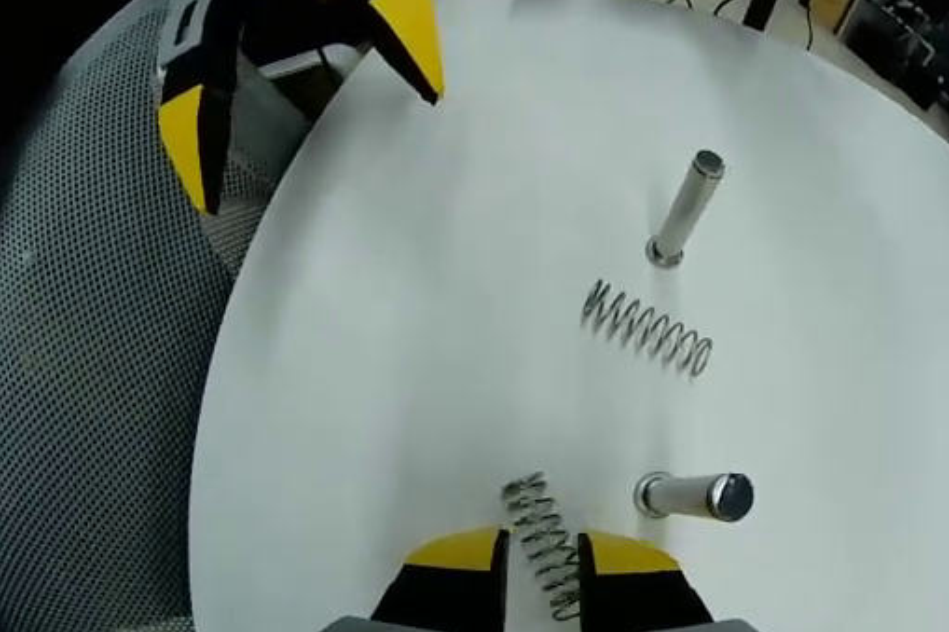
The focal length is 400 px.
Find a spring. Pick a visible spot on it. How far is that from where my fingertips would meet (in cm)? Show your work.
Where the fingertips would meet: pixel (546, 542), depth: about 12.5 cm
Spring: pixel (679, 345), depth: about 15.0 cm
Ahead = object depth - fingertip depth = 15.0 - 12.5 = 2.5 cm
Right of the fingertips: about 5.4 cm
Down from the fingertips: about -6.8 cm
Distance = sqrt(ahead^2 + right^2 + down^2) = sqrt(2.5^2 + 5.4^2 + (-6.8)^2) = 9.0 cm
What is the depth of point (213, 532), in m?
0.12
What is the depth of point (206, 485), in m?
0.13
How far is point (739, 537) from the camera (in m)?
0.13
